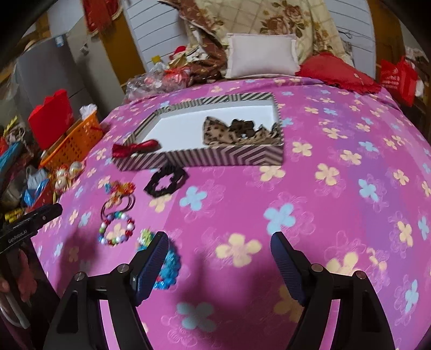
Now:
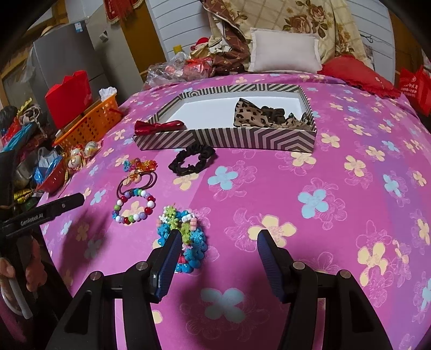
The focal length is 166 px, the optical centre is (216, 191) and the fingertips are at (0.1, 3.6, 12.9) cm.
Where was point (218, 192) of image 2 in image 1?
[188, 213]
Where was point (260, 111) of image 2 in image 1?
[227, 128]
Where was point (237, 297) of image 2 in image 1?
[209, 310]
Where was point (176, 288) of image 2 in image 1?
[155, 303]
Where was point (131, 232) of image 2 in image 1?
[115, 253]
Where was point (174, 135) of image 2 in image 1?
[148, 157]
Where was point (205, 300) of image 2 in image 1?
[181, 313]
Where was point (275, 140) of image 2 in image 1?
[243, 156]
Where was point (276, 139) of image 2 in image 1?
[243, 156]
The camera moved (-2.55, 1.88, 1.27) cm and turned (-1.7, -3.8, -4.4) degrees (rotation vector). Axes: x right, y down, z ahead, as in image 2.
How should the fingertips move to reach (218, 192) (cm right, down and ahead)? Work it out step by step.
Same point in image 1: (188, 213)
Lens distortion: small
Corrected for the turn = (188, 213) rotated by (1.7, 3.8, 4.4) degrees = (198, 206)
Parallax in x = 198 - 218 = -20 px
Pixels from centre = 198 - 216 = -18 px
Depth = (focal length * move right - pixels from centre * move ahead) / parallax = (166 * (-2.55) - (-18) * 1.27) / (-20) = (-423.3 - (-22.86)) / (-20) = -400.44 / (-20) = 20.0 cm
Right of the camera = (x - centre x) * depth / focal length = (218 - 216) * 20.0 / 166 = 0.2 cm
Down from the camera = (y - centre y) * depth / focal length = (192 - 191) * 20.0 / 166 = 0.1 cm
From the fingertips = (right, down, depth) - fingertips = (0.2, 0.1, 20.0) - (0.1, 3.6, 12.9) = (0.1, -3.5, 7.1) cm
Would closing now pinch that exact spot? no
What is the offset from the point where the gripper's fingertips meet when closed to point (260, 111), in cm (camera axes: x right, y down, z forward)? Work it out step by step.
Same point in image 1: (227, 128)
Lens distortion: too large to triangulate
Estimated depth ~ 22.2 cm
Right of the camera ~ 6.4 cm
Down from the camera ~ -11.9 cm
From the fingertips = (right, down, depth) - fingertips = (6.4, -11.9, 22.2) - (0.1, 3.6, 12.9) = (6.3, -15.5, 9.3) cm
Would closing now pinch that exact spot? no
